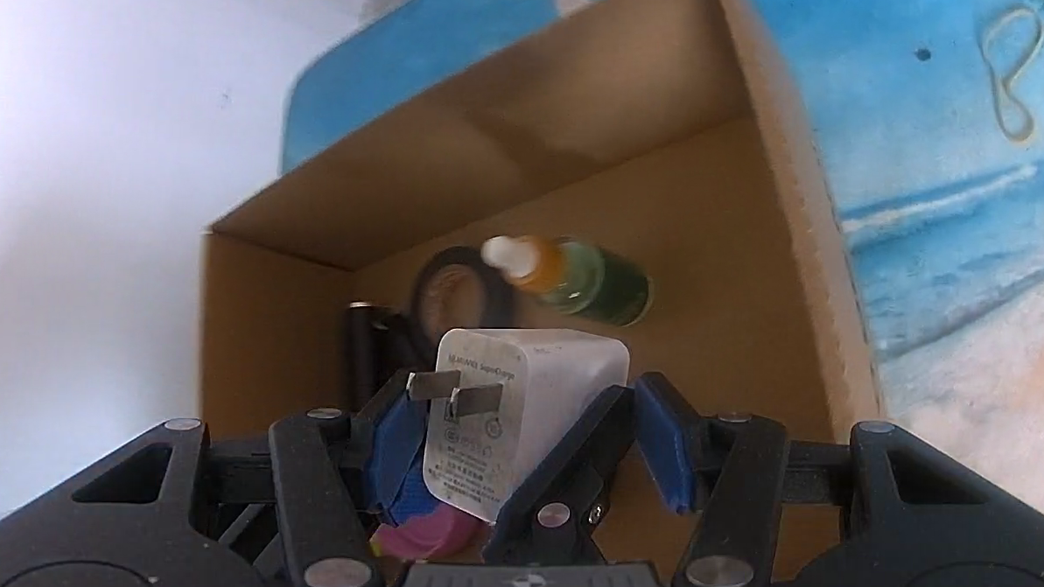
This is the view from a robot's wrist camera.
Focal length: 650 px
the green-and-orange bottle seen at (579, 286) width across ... 3.2cm
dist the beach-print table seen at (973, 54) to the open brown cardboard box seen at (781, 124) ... 15.0cm
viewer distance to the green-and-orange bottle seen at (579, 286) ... 26.3cm
